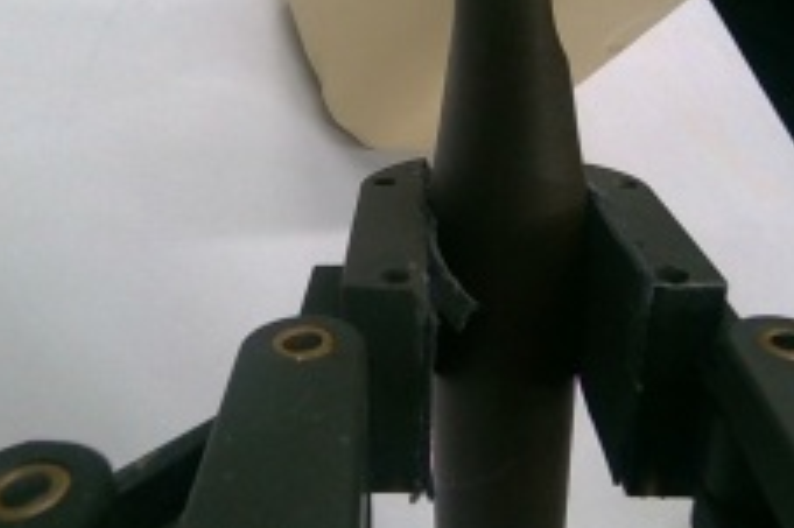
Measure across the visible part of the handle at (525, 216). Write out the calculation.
Physical size ≈ 1.8 cm
Opposite edges: (435, 216), (582, 216)
Size in the image = 582 - 435 = 147 px
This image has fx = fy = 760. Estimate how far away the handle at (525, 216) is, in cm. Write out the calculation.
Distance = focal length * physical size / size in the image = 760 * 1.8 / 147 = 9.3 cm
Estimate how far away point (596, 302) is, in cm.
9.1
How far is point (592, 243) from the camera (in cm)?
9.4
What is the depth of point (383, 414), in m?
0.08
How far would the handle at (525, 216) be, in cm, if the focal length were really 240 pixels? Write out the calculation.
Distance = focal length * physical size / size in the image = 240 * 1.8 / 147 = 2.9 cm
